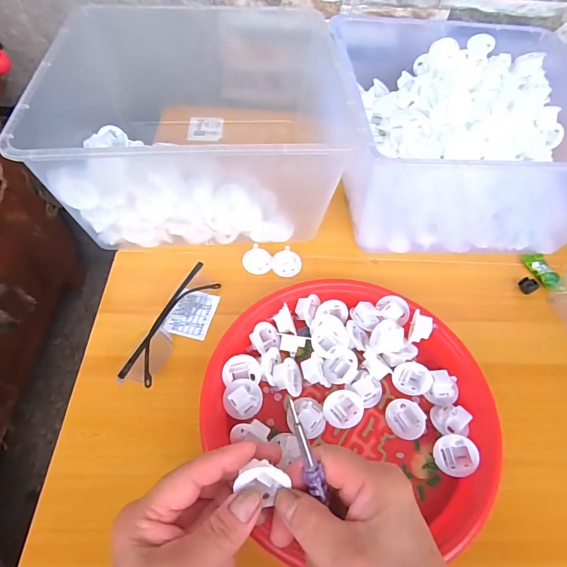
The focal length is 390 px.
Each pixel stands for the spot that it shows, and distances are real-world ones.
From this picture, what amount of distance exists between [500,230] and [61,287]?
2.704 ft

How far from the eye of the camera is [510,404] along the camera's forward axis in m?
0.391

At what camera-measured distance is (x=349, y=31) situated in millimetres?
545

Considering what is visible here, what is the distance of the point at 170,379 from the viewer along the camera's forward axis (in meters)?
0.352

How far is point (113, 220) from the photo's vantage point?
388 millimetres

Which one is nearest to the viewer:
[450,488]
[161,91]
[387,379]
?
[450,488]

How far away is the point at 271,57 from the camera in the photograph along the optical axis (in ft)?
1.995

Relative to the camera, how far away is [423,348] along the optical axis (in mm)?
372

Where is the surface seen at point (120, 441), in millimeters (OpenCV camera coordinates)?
(-135, 131, 323)

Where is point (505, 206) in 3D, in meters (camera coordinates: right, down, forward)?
(0.250, -0.087, 0.439)

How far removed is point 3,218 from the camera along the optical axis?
69.0cm

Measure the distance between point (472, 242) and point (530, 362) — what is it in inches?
5.56

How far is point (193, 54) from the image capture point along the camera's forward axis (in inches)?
23.12

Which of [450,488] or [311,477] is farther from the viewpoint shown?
[450,488]

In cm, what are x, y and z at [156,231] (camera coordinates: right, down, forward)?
(-13.4, -5.5, 41.2)

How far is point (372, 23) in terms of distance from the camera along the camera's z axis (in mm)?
552

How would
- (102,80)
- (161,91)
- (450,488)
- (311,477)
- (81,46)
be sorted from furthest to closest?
(161,91)
(102,80)
(81,46)
(450,488)
(311,477)

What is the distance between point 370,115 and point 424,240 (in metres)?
0.184

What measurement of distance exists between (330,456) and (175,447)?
16.0 centimetres

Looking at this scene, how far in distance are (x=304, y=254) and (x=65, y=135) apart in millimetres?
286

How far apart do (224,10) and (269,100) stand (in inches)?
5.55

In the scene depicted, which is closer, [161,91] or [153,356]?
[153,356]

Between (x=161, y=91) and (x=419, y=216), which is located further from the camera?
(x=161, y=91)
